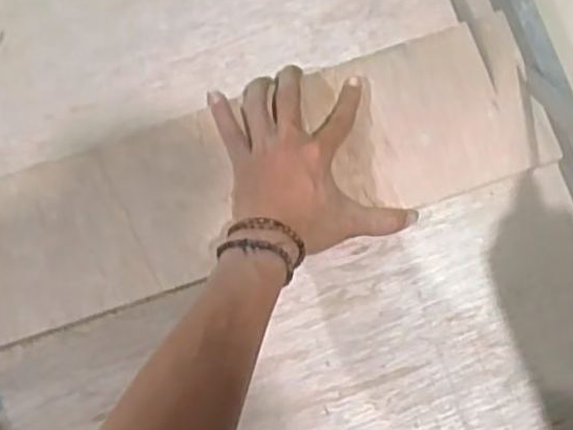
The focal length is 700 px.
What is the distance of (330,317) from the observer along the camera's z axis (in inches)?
22.92

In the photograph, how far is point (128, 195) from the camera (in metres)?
0.606

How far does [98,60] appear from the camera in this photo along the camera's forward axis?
0.650 meters

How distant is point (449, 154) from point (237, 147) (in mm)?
178

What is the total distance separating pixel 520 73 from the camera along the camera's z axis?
600 mm

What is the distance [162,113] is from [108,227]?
11.0 cm

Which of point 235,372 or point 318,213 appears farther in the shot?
point 318,213

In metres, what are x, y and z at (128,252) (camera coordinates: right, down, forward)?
(-0.131, 0.033, 0.594)

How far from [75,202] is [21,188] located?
48 mm

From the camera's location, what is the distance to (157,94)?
63.4cm

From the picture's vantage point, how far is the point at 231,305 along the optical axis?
1.453 ft

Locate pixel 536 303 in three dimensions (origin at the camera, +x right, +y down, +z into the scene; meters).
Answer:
(0.209, 0.074, 0.564)

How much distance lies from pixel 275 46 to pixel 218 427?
0.371 meters

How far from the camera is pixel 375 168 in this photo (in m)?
0.592

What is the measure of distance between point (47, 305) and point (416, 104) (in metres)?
0.355

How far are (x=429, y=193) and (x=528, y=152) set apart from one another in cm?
9.0

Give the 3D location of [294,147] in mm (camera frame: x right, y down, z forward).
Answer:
(7, -52, 557)

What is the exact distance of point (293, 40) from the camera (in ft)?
2.115

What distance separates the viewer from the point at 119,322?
593 mm
